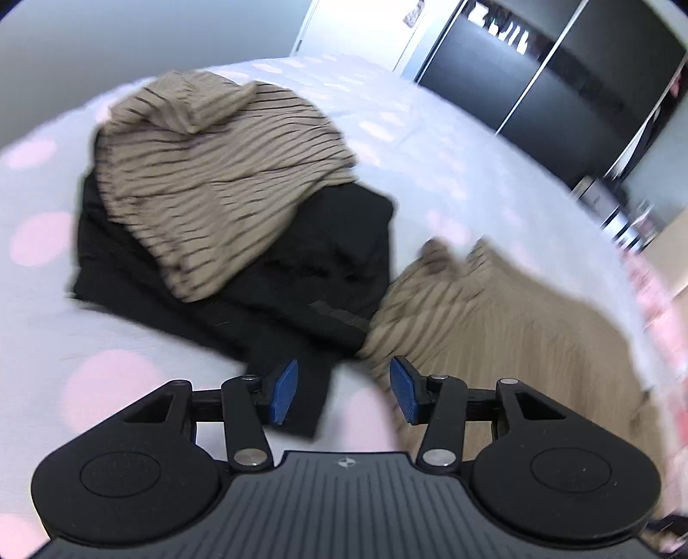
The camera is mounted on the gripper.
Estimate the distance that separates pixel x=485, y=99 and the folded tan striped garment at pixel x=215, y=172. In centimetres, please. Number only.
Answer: 224.2
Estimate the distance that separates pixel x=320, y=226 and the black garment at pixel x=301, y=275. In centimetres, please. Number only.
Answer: 5.1
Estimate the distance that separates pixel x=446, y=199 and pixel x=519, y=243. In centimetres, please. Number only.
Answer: 17.6
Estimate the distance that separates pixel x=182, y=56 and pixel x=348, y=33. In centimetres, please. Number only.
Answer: 120.5
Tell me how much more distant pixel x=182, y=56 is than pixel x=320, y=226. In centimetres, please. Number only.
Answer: 88.1
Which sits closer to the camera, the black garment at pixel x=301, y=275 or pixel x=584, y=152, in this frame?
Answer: black garment at pixel x=301, y=275
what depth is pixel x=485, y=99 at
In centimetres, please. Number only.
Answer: 179.2
